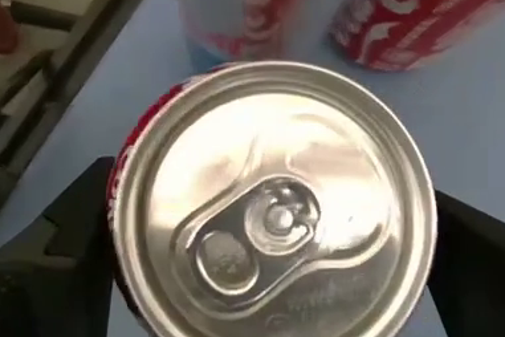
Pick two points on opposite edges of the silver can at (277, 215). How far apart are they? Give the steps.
Actual span ≈ 5.7 cm
Edges: (109, 215), (435, 215)
Apparent span = 435 - 109 = 326 px
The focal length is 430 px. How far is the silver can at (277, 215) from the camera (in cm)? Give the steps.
Distance from the camera = focal length · actual span / apparent span = 430 · 5.7 / 326 = 7.5 cm
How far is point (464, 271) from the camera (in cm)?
8.0
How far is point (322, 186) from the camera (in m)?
0.077
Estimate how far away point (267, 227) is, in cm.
7.5
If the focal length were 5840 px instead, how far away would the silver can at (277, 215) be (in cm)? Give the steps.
Distance from the camera = focal length · actual span / apparent span = 5840 · 5.7 / 326 = 102.1 cm
